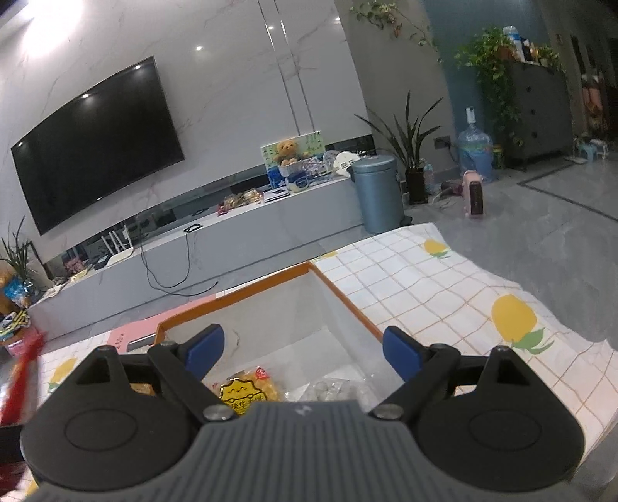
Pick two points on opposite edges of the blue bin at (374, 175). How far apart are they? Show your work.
Physical size ≈ 22.1 cm
Edge pixels: (358, 197), (400, 191)
Size in pixels = √((400 − 358)² + (197 − 191)²) = 42 px
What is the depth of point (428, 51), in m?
1.520
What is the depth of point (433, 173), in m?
1.896
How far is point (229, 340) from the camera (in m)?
0.348
